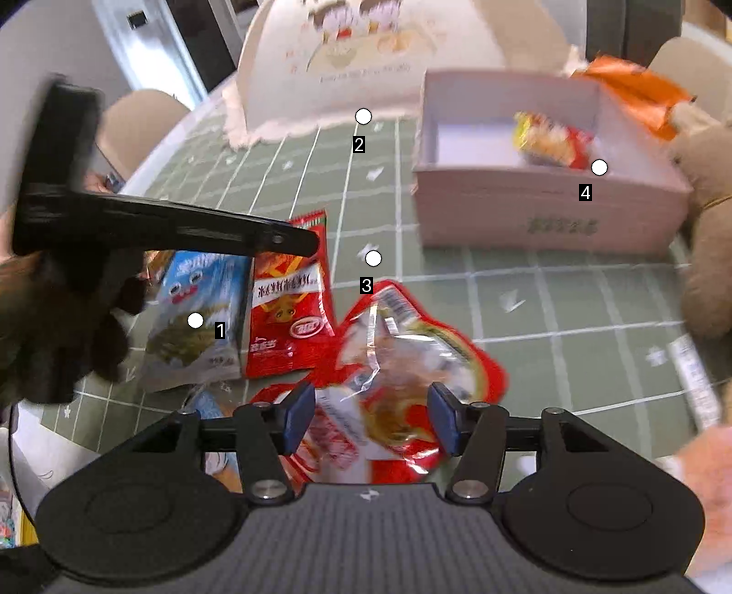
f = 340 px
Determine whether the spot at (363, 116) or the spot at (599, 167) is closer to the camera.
the spot at (599, 167)

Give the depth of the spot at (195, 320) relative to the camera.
23.0 centimetres

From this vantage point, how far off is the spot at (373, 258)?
24.7 centimetres

